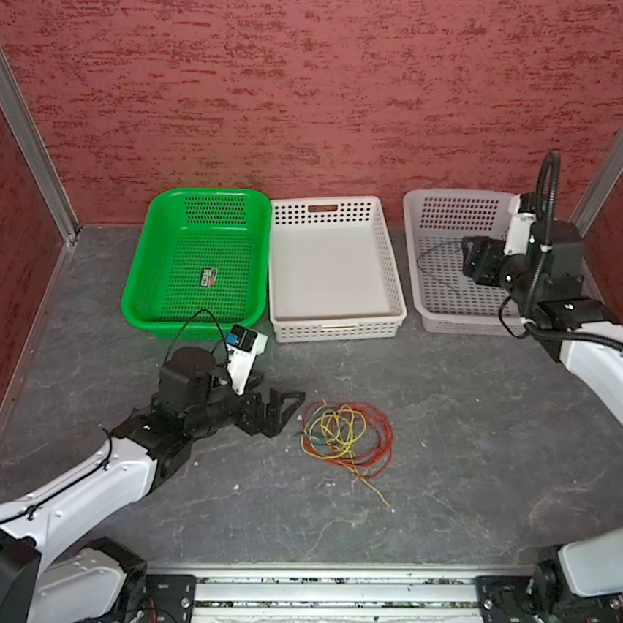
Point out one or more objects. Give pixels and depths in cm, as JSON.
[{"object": "aluminium base rail", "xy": [232, 605], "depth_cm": 76.3}]
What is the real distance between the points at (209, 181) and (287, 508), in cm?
69.8
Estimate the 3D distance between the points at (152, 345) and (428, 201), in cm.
67.4
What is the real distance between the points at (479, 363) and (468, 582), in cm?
38.5
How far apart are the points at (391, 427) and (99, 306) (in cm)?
63.7
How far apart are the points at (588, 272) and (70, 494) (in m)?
1.18
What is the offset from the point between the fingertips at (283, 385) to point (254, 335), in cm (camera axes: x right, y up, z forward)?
-3.8, 8.7, -7.9
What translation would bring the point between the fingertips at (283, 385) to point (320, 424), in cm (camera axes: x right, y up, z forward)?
6.2, -8.3, 7.7
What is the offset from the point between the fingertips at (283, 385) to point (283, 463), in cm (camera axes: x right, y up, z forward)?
-0.2, -14.1, 5.0
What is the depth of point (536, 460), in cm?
90.6
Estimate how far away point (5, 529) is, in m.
0.45
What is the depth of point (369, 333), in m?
1.04
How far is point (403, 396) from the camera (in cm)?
97.5
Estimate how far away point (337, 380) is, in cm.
99.3
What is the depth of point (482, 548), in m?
0.81
